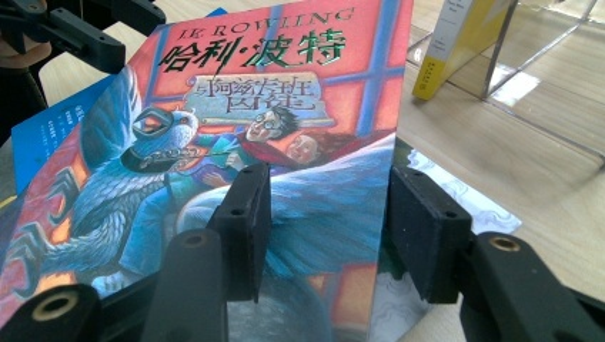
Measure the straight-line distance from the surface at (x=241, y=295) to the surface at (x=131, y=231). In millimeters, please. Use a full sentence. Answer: distance from the surface at (x=241, y=295) to the surface at (x=131, y=231) is roughly 54 millimeters
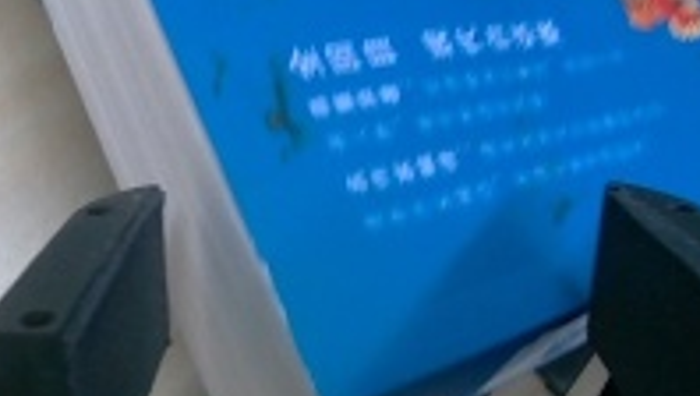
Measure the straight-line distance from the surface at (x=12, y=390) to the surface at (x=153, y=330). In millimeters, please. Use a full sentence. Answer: distance from the surface at (x=12, y=390) to the surface at (x=153, y=330) is roughly 26 millimeters
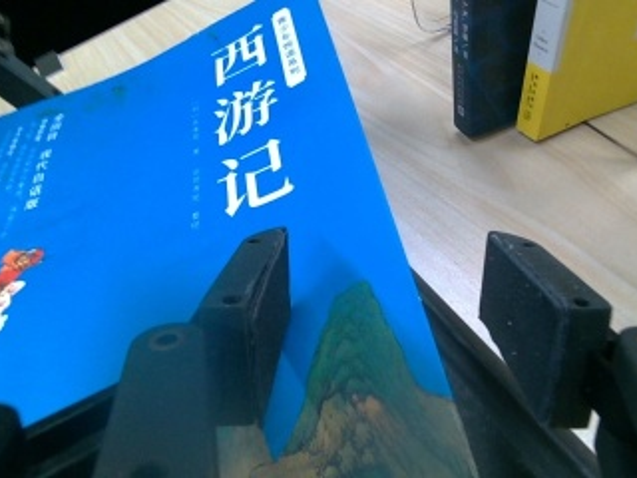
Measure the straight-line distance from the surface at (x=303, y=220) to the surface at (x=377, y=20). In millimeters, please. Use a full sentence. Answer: distance from the surface at (x=303, y=220) to the surface at (x=377, y=20) is roughly 261 millimeters
